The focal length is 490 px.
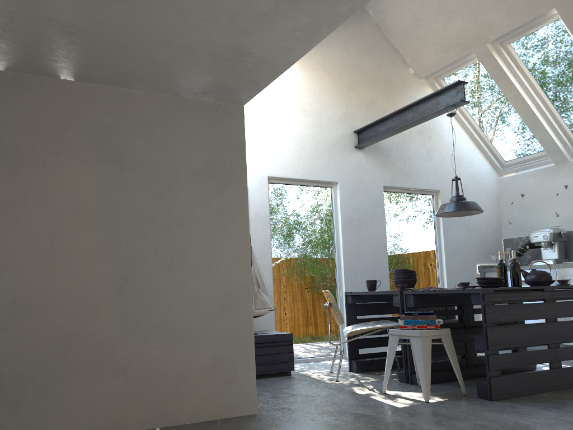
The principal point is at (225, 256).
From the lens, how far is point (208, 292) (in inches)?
127

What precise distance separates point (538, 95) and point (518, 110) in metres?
0.25

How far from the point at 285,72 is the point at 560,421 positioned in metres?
4.45

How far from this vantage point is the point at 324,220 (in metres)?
5.93

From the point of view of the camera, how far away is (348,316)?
4.92 metres

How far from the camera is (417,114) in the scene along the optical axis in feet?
17.2

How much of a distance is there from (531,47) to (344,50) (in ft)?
6.89

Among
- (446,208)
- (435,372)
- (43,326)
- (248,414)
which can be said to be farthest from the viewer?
(446,208)

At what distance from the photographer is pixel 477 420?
2957 millimetres

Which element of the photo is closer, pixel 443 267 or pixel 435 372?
pixel 435 372

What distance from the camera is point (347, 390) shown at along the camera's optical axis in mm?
3969

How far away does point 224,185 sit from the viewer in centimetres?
333

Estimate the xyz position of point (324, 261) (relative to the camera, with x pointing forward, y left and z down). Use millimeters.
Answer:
(5885, -1187, 60)

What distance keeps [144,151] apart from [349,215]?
3.51m

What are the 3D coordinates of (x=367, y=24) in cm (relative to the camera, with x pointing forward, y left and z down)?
(636, -187, -301)

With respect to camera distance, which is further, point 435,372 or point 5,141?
point 435,372

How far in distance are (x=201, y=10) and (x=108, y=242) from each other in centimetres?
141

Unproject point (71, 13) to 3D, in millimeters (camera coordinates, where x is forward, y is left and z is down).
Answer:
(2269, 705, -1129)

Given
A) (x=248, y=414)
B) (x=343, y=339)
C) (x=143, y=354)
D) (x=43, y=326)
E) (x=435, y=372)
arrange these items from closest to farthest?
(x=43, y=326), (x=143, y=354), (x=248, y=414), (x=435, y=372), (x=343, y=339)

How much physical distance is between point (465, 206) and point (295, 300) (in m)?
2.07

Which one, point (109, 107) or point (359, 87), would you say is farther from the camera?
point (359, 87)

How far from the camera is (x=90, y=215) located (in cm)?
295

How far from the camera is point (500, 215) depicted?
7.09 m
